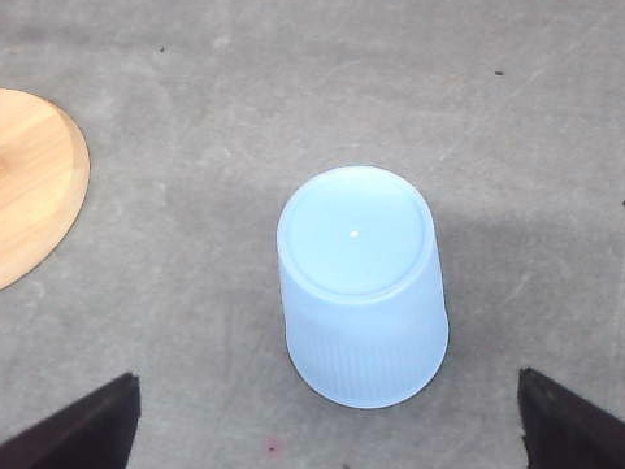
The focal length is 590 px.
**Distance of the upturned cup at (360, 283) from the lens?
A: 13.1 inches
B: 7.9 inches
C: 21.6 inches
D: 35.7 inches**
B

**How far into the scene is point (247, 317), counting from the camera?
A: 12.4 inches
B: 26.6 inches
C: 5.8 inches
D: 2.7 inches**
A

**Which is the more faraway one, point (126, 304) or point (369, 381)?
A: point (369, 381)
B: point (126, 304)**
B

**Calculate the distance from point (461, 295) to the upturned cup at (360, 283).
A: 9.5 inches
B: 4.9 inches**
B

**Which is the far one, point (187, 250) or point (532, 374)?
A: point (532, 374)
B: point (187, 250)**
B

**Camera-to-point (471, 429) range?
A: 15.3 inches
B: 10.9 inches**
B

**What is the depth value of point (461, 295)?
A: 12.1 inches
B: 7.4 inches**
A

